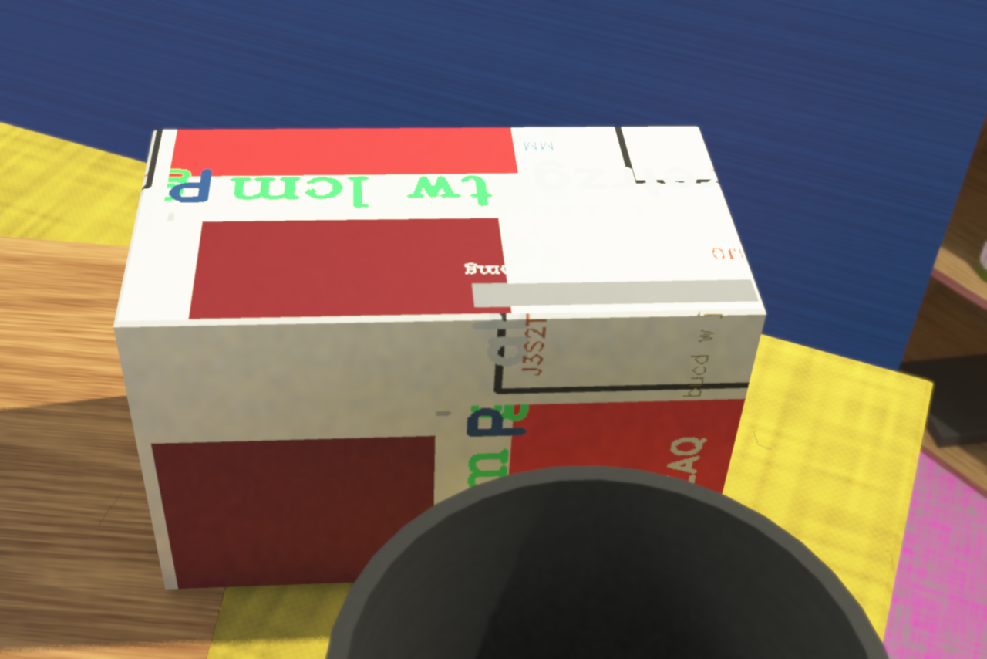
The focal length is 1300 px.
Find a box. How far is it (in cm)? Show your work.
Location: (417, 329)
Edge pixels: (120, 361), (759, 337)
Size in the image = √((759 - 120)² + (361 - 337)²) = 639 px
Physical size ≈ 12.2 cm
Distance = focal length × physical size / size in the image = 1300 × 12.2 / 639 = 24.8 cm
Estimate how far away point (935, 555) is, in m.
1.415
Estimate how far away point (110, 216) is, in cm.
39.2
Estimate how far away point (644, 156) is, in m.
0.286
